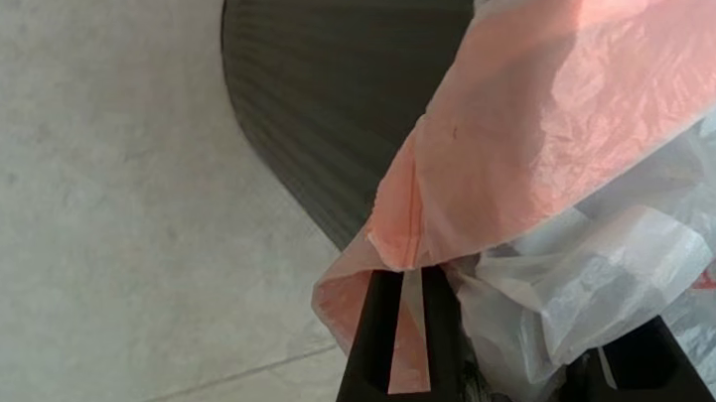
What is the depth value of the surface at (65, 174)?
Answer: 32.5cm.
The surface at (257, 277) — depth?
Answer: The camera is 37.3cm from the surface at (257, 277).
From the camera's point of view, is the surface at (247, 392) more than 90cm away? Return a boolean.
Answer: false
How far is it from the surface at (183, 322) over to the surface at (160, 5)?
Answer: The distance is about 16.5cm.
